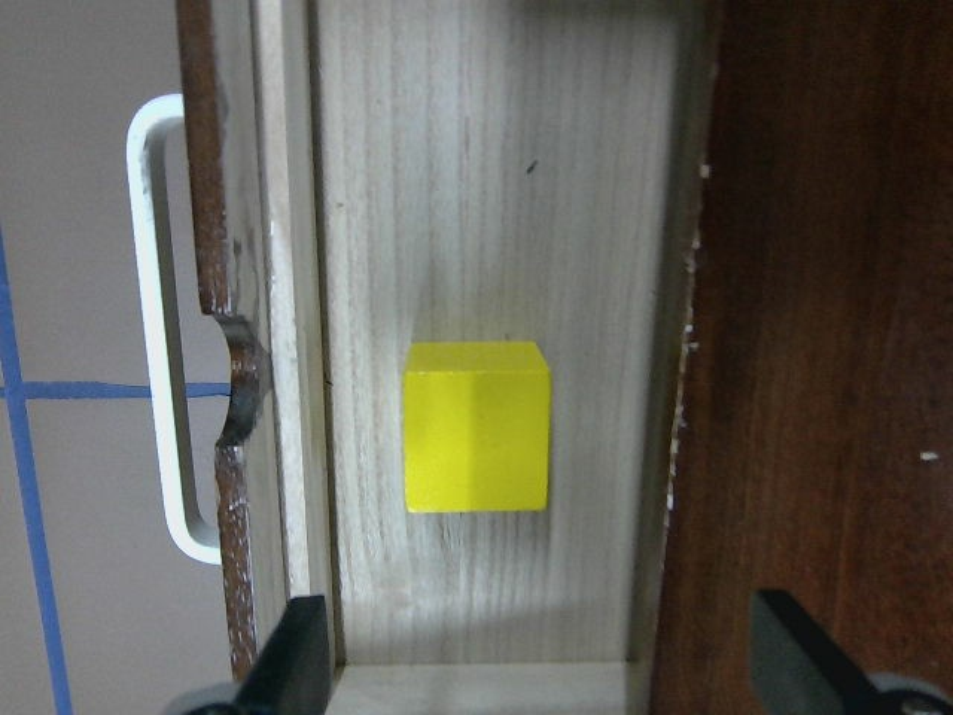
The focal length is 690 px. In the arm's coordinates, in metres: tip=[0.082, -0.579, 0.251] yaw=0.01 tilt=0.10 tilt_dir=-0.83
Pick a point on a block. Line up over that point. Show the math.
Block: at (474, 395)
Where the gripper would land: (503, 489)
Gap right in the picture ≈ -0.010 m
Gap up in the picture ≈ 0.033 m
Picture right, in the arm's axes = (cos(yaw), sin(yaw)) = (cos(0.01), sin(0.01)) = (1.000, 0.010)
Picture up, in the arm's axes = (-sin(yaw), cos(yaw)) = (-0.010, 1.000)
Move = gap right · picture right + gap up · picture up = -0.010 · (1.000, 0.010) + 0.033 · (-0.010, 1.000) = (-0.010, 0.033) m
New position = tip + move = (0.082, -0.579) + (-0.010, 0.033) = (0.072, -0.546) m
Length of the move = √((-0.010)² + 0.033²) = 0.034 m
Lined up before moving (within 0.02 m)? 0.034 ≥ 0.02, so no
